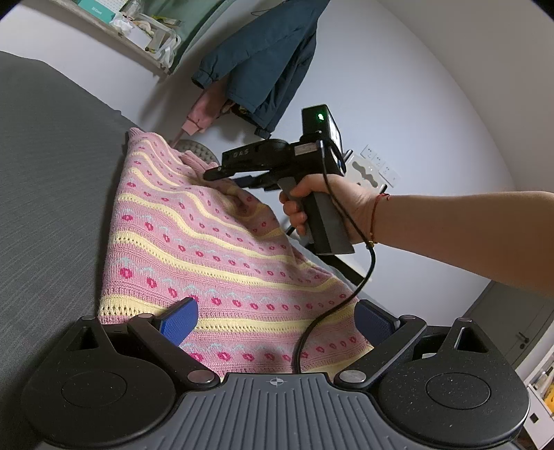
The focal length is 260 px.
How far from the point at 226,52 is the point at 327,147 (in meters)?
0.845

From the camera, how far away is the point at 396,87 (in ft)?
4.273

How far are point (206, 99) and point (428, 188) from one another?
1.507m

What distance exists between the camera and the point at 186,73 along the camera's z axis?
1088 mm

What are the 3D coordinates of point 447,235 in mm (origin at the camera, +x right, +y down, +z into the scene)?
(163, -6, 210)

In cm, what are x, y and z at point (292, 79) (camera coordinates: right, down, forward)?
(7.6, -82.3, 113.2)

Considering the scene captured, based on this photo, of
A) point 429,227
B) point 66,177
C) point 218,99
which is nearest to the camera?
point 66,177

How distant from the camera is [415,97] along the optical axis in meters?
1.327

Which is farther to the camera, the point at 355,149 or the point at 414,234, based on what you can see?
the point at 355,149

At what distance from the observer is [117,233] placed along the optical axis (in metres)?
0.143

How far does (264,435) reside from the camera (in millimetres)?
45

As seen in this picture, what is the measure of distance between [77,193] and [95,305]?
101 mm

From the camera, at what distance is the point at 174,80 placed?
103.7 centimetres

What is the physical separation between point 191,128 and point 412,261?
169.5 cm

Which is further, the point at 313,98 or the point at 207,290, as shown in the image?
the point at 313,98

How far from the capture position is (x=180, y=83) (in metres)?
1.118

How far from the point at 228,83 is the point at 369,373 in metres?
1.134

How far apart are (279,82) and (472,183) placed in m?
1.604

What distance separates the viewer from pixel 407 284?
181.5 centimetres

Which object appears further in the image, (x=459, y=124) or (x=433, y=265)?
(x=433, y=265)

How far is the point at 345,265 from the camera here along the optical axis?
1.209 m

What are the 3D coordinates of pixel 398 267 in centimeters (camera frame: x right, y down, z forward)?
(88.1, 18.6, 175.3)

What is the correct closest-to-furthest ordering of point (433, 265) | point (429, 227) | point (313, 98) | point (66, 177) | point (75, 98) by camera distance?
point (66, 177) < point (429, 227) < point (75, 98) < point (313, 98) < point (433, 265)
